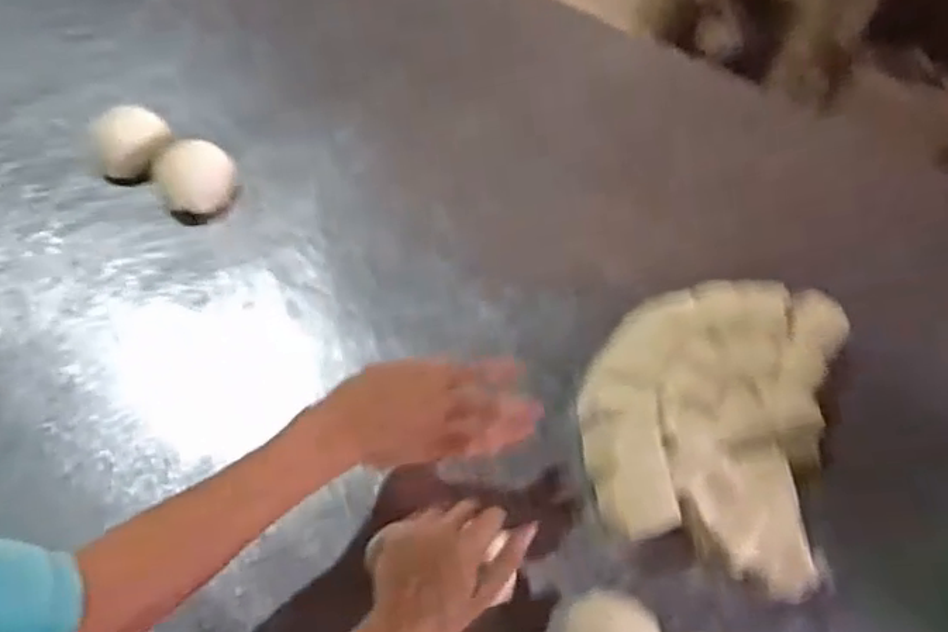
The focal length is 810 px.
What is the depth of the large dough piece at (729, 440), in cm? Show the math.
Edges: (770, 282), (773, 599)
Physical span ≈ 29.2 cm
Span in the image = √((773 - 770)² + (599 - 282)²) = 317 px
Distance from the camera = focal length × physical span / span in the image = 810 × 29.2 / 317 = 74.6 cm
